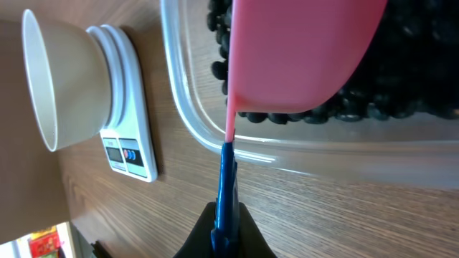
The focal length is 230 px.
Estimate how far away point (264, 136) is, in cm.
18.2
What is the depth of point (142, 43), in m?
0.293
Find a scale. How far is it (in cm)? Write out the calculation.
Pixel: (125, 132)
Endpoints: (107, 25), (132, 177)
Size in the image = √((132 − 107)² + (177 − 25)²) = 154 px
Physical size ≈ 21.1 cm
Distance from the camera = focal length × physical size / size in the image = 230 × 21.1 / 154 = 31.5 cm
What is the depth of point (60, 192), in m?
0.920
